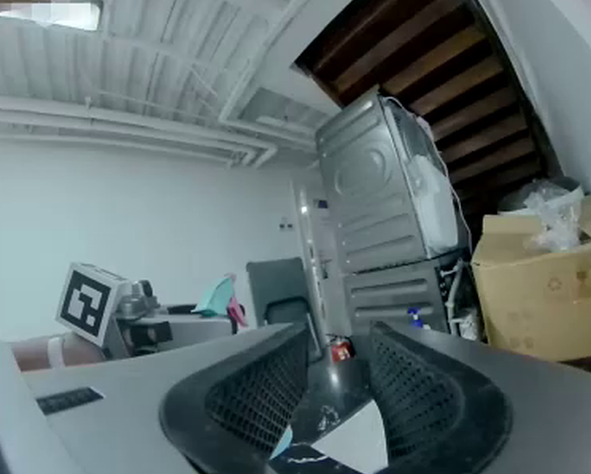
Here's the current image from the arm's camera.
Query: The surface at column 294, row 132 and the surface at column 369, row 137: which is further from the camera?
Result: The surface at column 294, row 132
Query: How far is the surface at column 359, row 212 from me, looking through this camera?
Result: About 1.1 m
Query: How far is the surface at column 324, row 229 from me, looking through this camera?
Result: About 3.2 m
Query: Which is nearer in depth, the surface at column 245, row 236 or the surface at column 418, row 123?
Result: The surface at column 418, row 123
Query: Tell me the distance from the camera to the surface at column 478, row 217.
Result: About 2.2 m
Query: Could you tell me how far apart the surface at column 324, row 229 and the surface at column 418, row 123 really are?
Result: About 2.1 m
